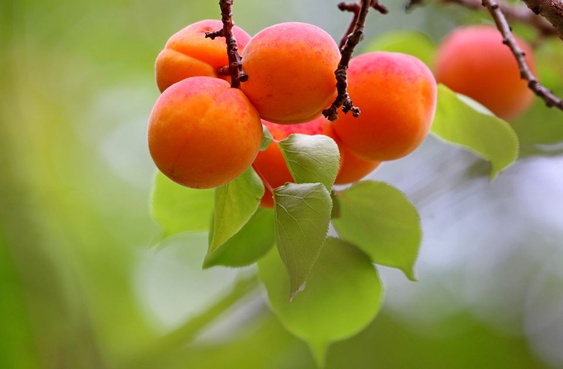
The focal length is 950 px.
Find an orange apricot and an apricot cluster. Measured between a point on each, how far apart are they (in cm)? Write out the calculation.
Orange apricot: pixel (204, 133), depth ≈ 36.4 cm
Apricot cluster: pixel (279, 102), depth ≈ 38.0 cm
Offset across the image ≈ 3.1 cm
Depth offset = 38.0 − 36.4 = 1.6 cm
Total distance = √(offset across the image² + depth offset²) = √(3.1² + 1.6²) = 3.5 cm
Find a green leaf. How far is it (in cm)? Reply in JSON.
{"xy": [301, 228], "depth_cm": 39.6}
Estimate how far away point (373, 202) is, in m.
0.471
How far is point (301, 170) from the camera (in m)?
0.407
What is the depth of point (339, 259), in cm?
47.2
